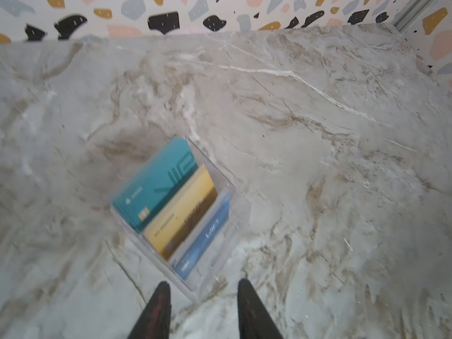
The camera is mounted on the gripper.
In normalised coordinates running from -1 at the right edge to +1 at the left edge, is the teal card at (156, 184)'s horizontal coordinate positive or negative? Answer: positive
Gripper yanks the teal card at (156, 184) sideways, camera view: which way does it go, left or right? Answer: right
